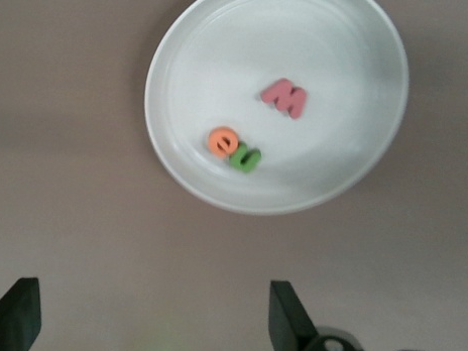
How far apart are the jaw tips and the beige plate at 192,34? 191mm
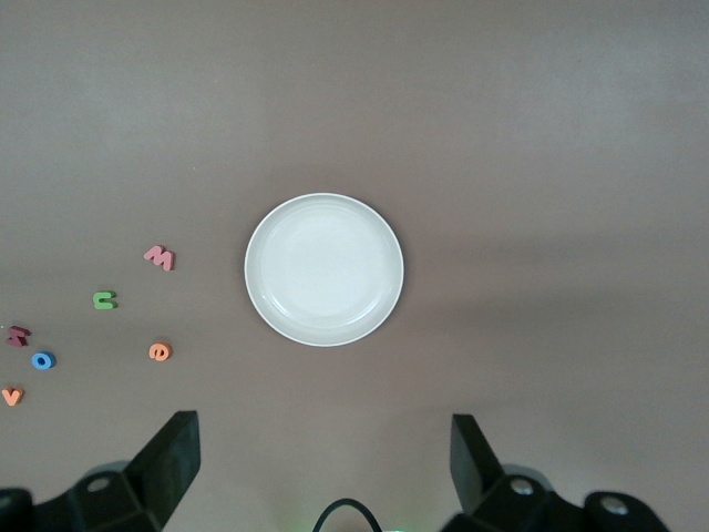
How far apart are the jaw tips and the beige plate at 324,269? 397mm
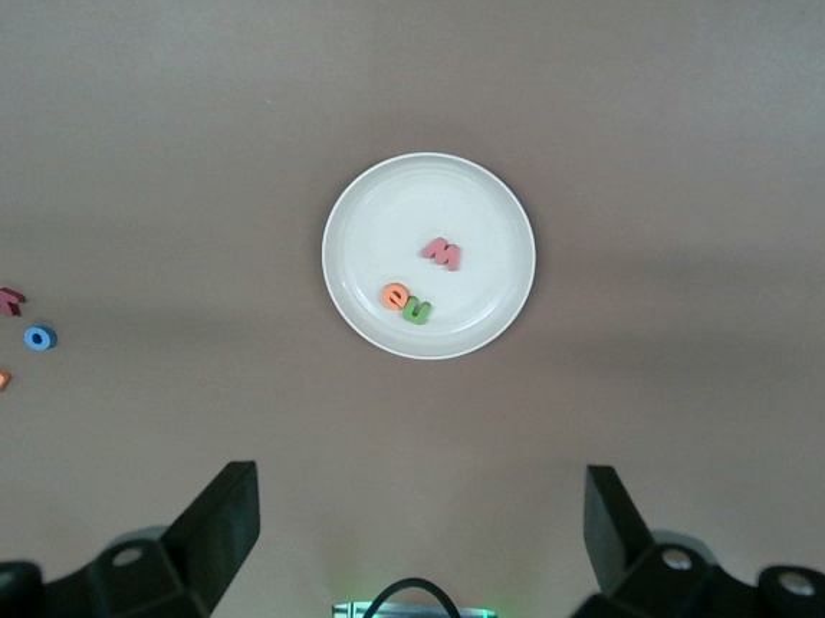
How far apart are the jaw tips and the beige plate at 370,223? 386mm
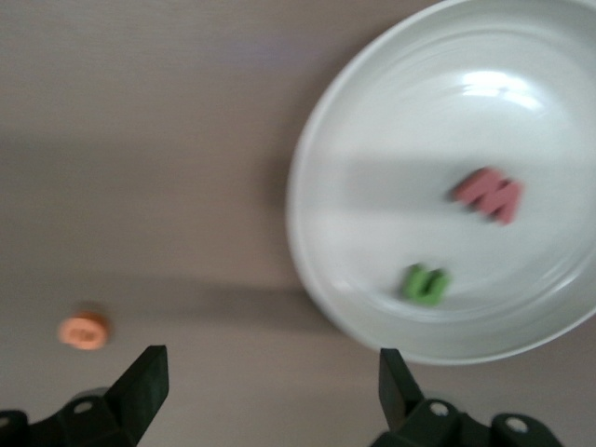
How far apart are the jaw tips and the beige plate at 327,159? 100mm
